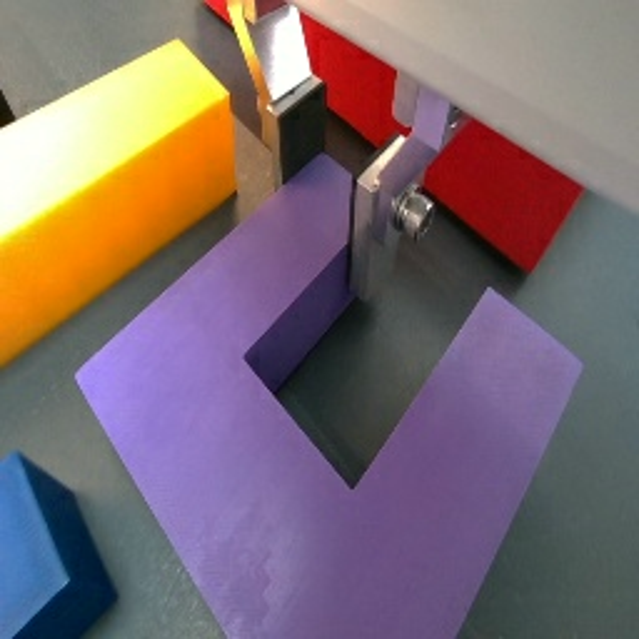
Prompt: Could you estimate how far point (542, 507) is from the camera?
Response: About 12.5cm

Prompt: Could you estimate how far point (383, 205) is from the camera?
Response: About 12.3cm

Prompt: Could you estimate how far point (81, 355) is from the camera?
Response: About 14.0cm

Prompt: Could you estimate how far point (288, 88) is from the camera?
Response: About 14.3cm

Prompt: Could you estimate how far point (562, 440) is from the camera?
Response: About 13.5cm

